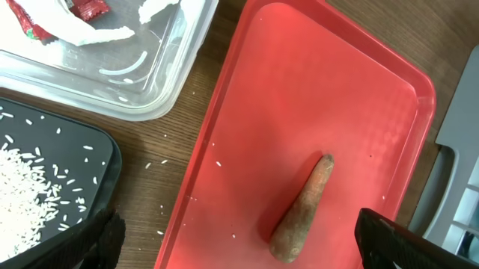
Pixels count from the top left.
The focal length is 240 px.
> Estimate how far the black tray located at (x=105, y=161) sits to the left or right of the gripper tips. Measure in centimetres. No need to be exact. Number only. Use signs: + is right.
-11
> What's the range from the camera to the black tray located at (x=105, y=161) (centimetres)? No need to be exact. Number only.
20
